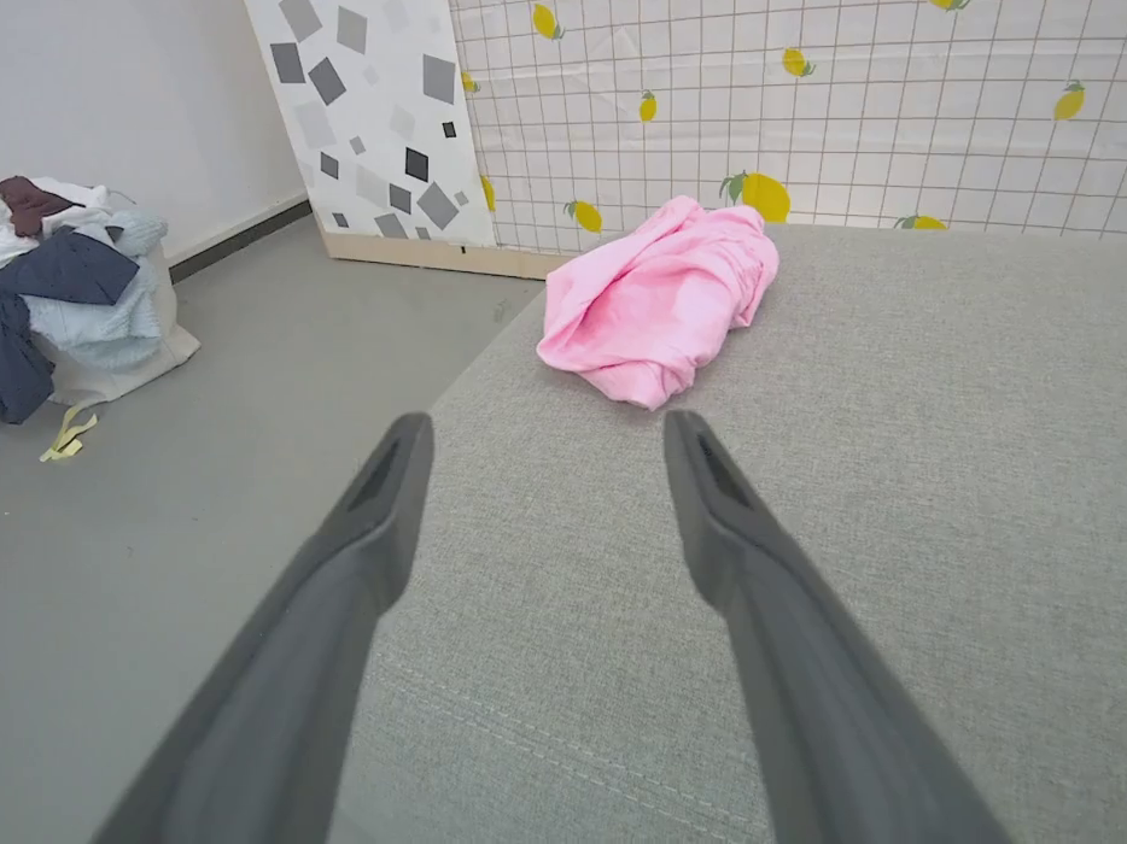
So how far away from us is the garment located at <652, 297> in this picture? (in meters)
0.389 m
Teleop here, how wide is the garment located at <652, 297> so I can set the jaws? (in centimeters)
16.9 cm
